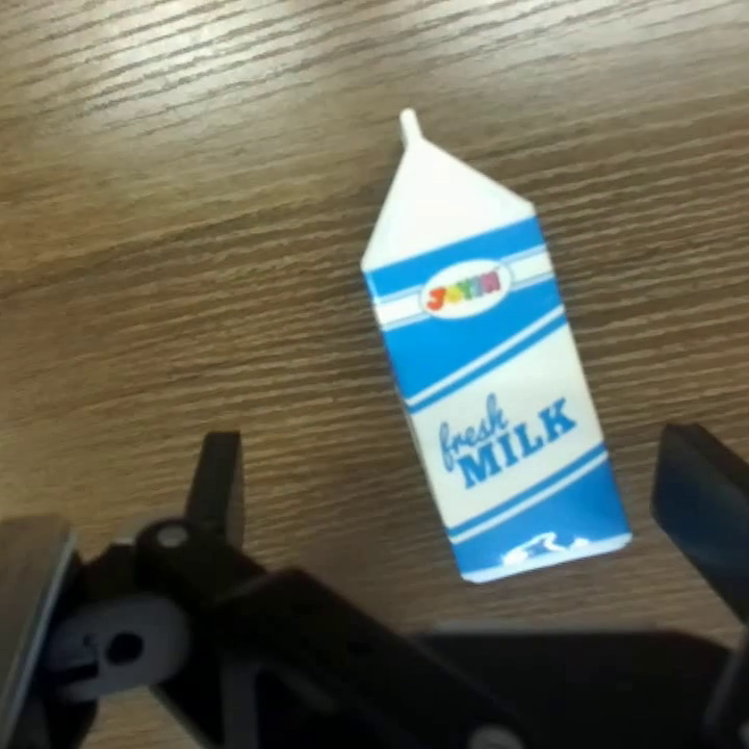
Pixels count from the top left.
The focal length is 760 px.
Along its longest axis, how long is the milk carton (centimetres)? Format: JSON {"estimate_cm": 11.9}
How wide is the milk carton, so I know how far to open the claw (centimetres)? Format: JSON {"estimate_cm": 3.8}
